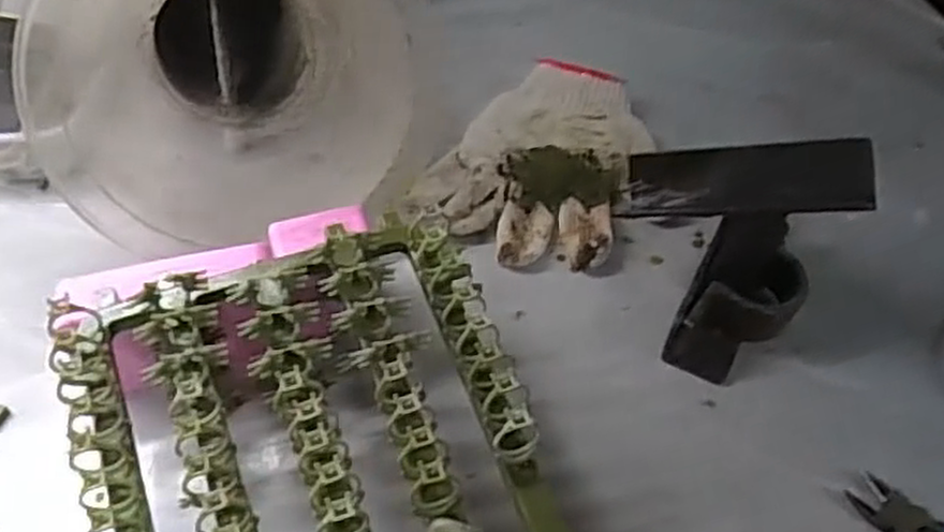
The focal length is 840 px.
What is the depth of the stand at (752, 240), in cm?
48.1
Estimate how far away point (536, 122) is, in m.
0.57
